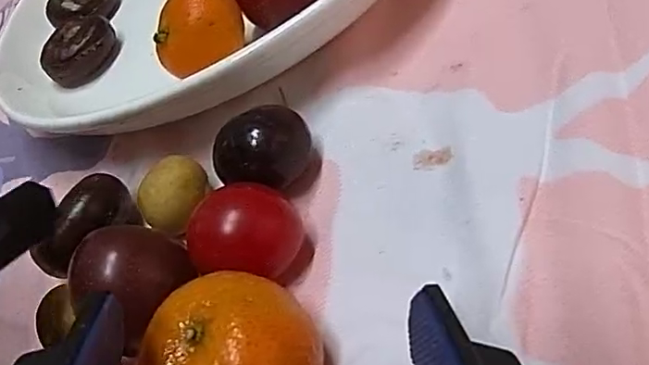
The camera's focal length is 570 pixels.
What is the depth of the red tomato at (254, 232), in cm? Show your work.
Physical span: about 3.5 cm
Edge pixels: (187, 224), (312, 240)
Span in the image = sqrt((312 - 187)^2 + (240 - 224)^2) = 126 px
Distance from the camera = focal length * physical span / span in the image = 570 * 3.5 / 126 = 15.8 cm
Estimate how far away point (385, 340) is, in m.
0.136
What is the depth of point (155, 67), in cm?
25.1
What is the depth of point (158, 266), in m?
0.148
